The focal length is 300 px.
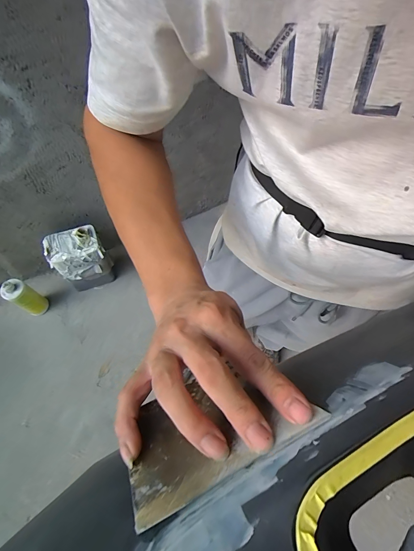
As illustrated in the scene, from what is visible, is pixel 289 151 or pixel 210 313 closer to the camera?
pixel 210 313

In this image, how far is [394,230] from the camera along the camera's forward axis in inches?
10.46

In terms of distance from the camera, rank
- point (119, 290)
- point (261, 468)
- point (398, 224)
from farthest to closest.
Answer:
1. point (119, 290)
2. point (398, 224)
3. point (261, 468)

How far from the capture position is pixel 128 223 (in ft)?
1.014

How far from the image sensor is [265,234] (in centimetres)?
39.0

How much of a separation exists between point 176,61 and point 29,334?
120.9cm

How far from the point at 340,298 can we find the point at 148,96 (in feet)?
1.211

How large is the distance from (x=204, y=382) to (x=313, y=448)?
0.068m

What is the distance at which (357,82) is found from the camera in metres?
0.198

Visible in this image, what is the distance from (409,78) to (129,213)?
0.249m

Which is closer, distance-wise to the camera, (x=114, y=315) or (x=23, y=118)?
(x=23, y=118)

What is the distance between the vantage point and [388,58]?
0.593ft

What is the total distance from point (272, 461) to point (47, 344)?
121.5cm

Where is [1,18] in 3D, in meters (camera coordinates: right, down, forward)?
(-0.430, -0.538, 0.633)

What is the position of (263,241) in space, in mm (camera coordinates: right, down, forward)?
(73, -45, 396)

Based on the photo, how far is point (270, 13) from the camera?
0.597 ft

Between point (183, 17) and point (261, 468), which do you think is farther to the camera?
point (183, 17)

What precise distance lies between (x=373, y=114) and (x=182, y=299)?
0.662 ft

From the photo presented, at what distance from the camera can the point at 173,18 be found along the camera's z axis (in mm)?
207

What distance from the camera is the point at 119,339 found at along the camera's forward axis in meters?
1.211

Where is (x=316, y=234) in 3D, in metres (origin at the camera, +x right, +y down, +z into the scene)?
(0.126, -0.047, 0.347)

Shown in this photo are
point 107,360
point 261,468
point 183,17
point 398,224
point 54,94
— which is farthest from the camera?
point 107,360

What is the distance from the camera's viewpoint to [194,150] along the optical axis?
46.43 inches
